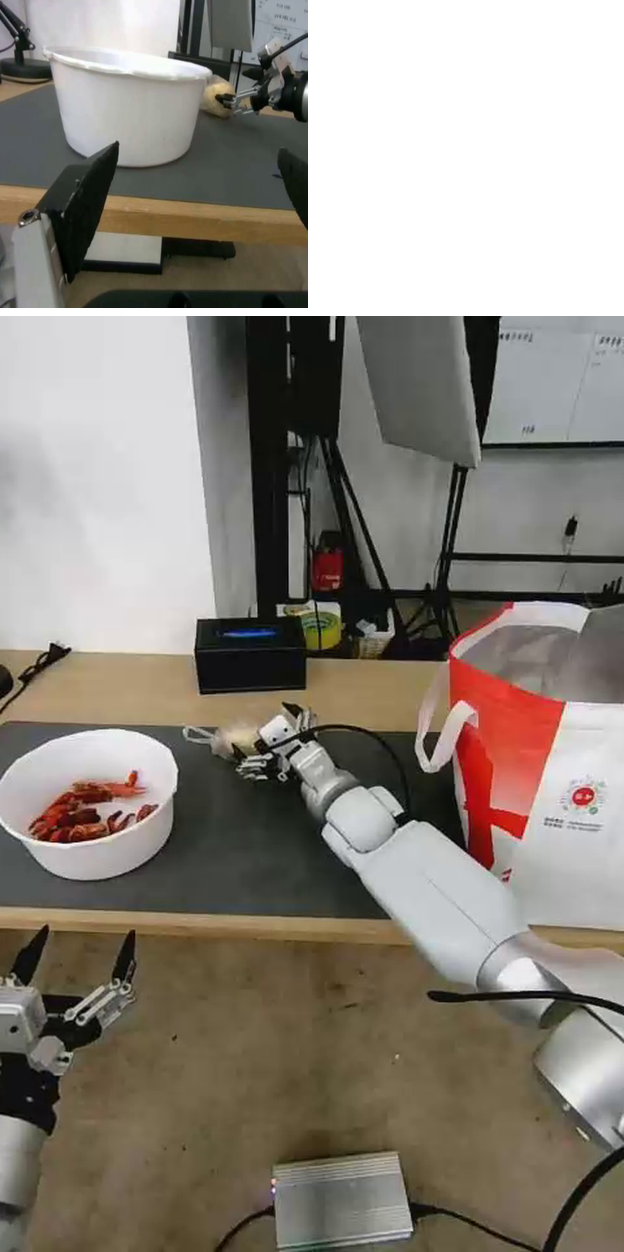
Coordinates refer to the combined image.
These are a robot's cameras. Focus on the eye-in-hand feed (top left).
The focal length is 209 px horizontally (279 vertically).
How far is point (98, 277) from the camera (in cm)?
111.3
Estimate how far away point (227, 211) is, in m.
0.232
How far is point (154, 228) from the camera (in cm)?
22.7
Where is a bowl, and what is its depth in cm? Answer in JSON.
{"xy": [125, 107], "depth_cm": 22.7}
